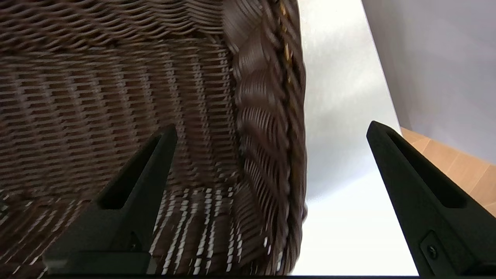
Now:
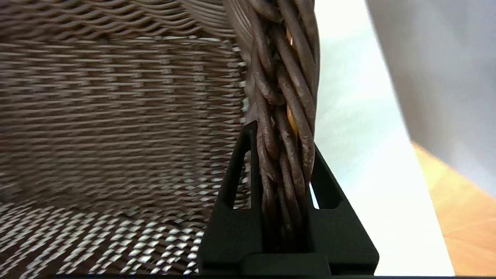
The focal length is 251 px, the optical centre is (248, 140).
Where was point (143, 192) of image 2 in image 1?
hidden
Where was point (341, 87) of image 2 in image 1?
[335, 76]
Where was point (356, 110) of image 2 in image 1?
[347, 96]
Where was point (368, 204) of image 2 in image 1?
[357, 183]
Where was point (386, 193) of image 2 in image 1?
[372, 173]
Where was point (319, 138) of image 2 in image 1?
[315, 122]
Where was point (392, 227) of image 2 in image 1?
[378, 205]
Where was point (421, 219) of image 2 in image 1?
hidden
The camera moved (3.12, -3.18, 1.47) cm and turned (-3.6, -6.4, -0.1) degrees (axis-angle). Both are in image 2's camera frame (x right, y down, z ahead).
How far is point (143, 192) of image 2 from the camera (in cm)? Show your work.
Match in image 1: hidden, so can't triangulate
Depth ≈ 25.6 cm
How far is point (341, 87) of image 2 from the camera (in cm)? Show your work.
Match in image 1: (335, 76)
Lens distortion: small
Corrected for the turn = (335, 76) rotated by (3.6, 6.4, 0.1) degrees = (370, 56)
Disparity in y = 56 − 87 = -31 px
Pixels from centre = 56 − 140 = -84 px
Depth = (focal length × move down − pixels from centre × move ahead) ÷ disparity = (251 × (-3.18) − (-84) × 1.47) ÷ (-31) = (-798.18 − (-123.48)) ÷ (-31) = -674.7 ÷ (-31) = 21.8 cm
